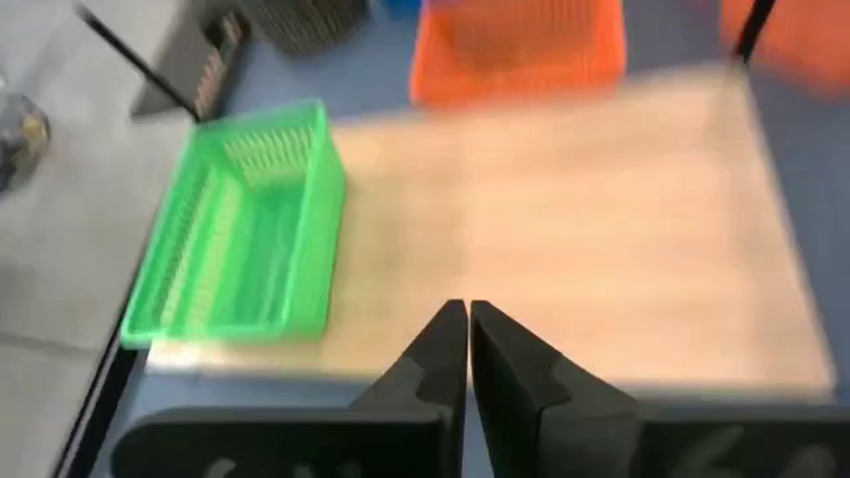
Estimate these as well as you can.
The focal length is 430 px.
Reading the photo left to right like a line of English text, do you come to the green basket seen at (237,266) after or before the photo's centre? Answer in JSON.

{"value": "before"}

Would a person facing the camera need to reach to their right to get the green basket seen at (237,266)? Answer in JSON.

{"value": "yes"}

